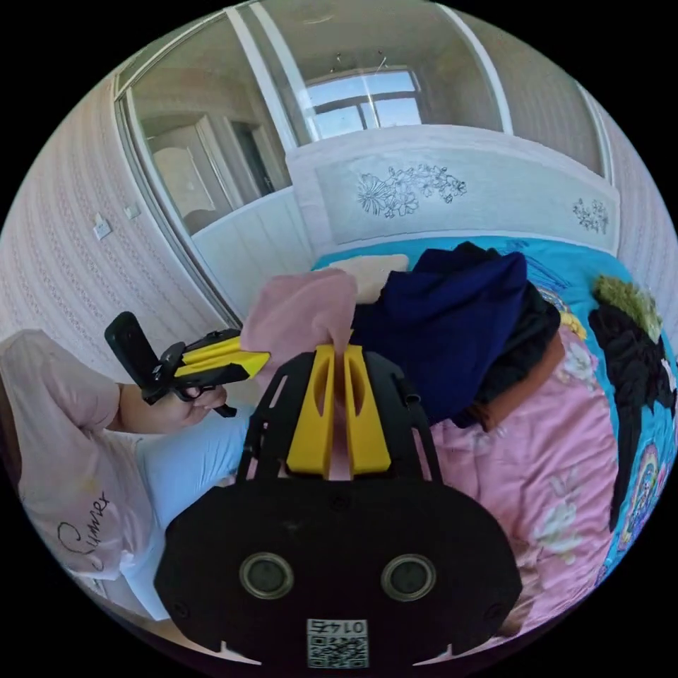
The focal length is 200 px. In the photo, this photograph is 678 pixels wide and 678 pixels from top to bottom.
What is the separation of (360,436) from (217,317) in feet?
5.806

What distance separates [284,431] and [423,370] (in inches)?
8.94

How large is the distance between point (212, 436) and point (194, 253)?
125.4cm

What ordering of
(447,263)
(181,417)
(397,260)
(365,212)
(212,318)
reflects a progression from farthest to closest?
1. (212,318)
2. (365,212)
3. (397,260)
4. (447,263)
5. (181,417)

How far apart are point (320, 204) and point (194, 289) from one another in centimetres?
114.1

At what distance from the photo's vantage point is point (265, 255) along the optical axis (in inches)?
41.16

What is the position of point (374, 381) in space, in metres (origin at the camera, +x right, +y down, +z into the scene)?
(0.016, 0.017, 0.091)

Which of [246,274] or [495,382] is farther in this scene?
[246,274]

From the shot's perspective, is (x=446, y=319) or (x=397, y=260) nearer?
(x=446, y=319)

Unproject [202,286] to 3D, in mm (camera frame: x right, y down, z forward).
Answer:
(-1029, -445, 1232)

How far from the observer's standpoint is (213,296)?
4.370ft

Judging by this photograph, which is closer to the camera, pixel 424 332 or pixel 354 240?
pixel 424 332

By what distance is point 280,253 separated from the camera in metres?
1.026

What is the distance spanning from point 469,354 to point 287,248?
1055mm

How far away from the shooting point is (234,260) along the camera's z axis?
3.580 ft

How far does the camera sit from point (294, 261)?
105.2cm

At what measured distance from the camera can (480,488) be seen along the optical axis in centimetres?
19.7

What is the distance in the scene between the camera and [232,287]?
125.4cm

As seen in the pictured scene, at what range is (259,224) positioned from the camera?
0.903 m

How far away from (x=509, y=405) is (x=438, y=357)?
149mm

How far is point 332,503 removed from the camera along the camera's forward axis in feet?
0.146

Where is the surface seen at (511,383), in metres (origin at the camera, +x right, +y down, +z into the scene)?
(0.254, 0.056, 0.225)

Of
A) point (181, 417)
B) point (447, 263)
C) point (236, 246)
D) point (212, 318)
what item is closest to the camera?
point (181, 417)
